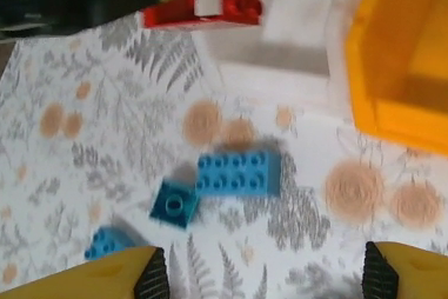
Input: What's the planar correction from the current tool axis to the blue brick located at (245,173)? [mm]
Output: left: 10mm and down: 124mm
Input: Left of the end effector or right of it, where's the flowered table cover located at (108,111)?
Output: left
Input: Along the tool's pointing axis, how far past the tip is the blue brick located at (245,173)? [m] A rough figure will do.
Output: 0.21m
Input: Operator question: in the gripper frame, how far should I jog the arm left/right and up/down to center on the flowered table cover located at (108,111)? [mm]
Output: left: 151mm and down: 144mm
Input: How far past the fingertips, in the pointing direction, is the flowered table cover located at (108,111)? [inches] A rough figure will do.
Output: 14in
